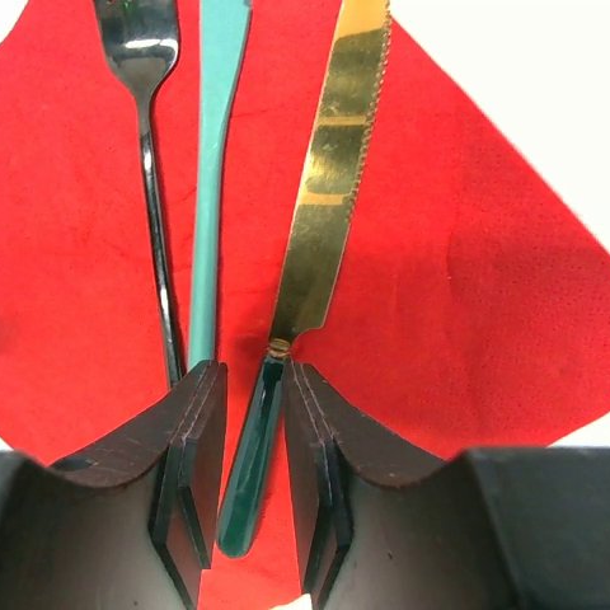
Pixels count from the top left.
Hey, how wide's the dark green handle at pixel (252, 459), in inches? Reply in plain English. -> The width across the dark green handle at pixel (252, 459) works out to 0.4 inches.
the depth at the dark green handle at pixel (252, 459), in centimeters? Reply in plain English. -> The distance between the lens and the dark green handle at pixel (252, 459) is 16.6 centimeters.
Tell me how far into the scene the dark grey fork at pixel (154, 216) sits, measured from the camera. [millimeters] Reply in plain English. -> The camera sees the dark grey fork at pixel (154, 216) at a depth of 154 millimeters.
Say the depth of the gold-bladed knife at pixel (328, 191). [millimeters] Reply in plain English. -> The gold-bladed knife at pixel (328, 191) sits 142 millimeters from the camera.
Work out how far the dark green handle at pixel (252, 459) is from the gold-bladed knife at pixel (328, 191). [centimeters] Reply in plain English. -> The direct distance between the dark green handle at pixel (252, 459) and the gold-bladed knife at pixel (328, 191) works out to 9.0 centimeters.
